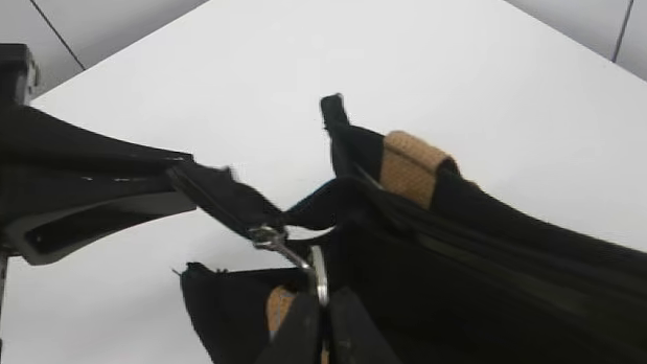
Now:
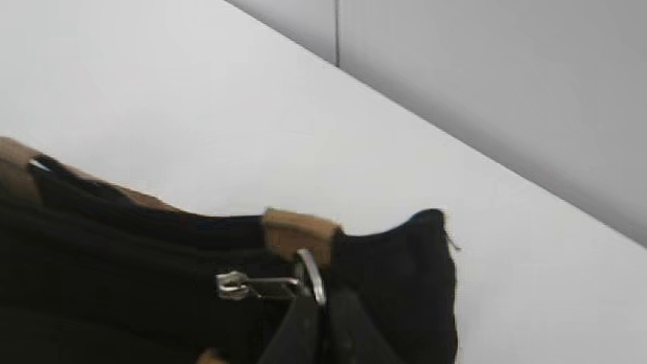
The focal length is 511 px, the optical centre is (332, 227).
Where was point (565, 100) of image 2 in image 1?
out of view
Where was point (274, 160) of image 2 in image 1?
[542, 164]
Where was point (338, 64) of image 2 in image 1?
[611, 59]
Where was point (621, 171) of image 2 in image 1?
out of view
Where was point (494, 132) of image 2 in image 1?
out of view
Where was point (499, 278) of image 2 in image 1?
out of view
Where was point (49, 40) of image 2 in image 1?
[309, 25]
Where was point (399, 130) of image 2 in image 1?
out of view
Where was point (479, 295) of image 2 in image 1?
out of view
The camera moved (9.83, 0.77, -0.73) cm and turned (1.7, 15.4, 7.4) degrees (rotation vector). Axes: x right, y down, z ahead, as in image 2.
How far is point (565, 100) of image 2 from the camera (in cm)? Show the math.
Same point in image 1: out of view, so can't triangulate
Depth ≈ 39.0 cm
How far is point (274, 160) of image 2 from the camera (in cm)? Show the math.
Same point in image 1: (542, 164)
Lens distortion: small
Corrected for the turn = (542, 164) rotated by (-1.7, -15.4, -7.4) degrees = (386, 167)
Disparity in x = 386 − 274 = 112 px
Pixels from centre = 386 − 332 = 54 px
Depth = (focal length × move right − pixels from centre × move ahead) / disparity = (511 × 9.83 − 54 × (-0.73)) / 112 = (5023.13 − (-39.42)) / 112 = 5062.55 / 112 = 45.2 cm
